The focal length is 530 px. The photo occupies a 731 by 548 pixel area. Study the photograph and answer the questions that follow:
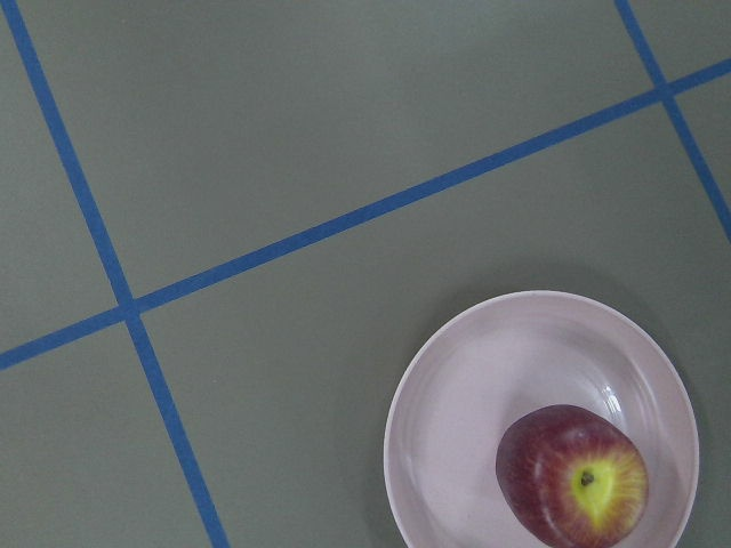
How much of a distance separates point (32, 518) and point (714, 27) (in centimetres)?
57.8

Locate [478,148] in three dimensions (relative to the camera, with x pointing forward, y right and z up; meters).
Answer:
(0.368, 0.078, 0.088)

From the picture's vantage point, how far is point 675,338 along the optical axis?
36.5cm

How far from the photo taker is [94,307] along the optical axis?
0.343 m

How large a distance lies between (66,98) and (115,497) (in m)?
0.263

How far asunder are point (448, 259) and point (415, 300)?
0.119 ft

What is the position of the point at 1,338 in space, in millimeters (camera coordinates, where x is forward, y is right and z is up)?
(338, -233, -40)

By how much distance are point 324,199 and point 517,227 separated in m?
0.134

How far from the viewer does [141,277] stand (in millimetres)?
347

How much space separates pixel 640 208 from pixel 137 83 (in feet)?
1.171

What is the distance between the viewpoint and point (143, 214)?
0.350 metres

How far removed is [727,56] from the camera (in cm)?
38.8

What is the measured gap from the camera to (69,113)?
35.3 cm

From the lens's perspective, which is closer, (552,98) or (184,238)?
(184,238)

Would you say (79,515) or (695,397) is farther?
(695,397)

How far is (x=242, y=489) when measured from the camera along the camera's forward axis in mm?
340

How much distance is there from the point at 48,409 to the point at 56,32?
252 mm

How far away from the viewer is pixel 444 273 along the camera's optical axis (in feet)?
1.179

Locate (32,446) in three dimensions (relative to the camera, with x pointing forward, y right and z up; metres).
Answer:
(0.333, -0.210, -0.108)

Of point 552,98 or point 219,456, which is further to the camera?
point 552,98

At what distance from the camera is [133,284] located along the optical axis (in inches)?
13.63
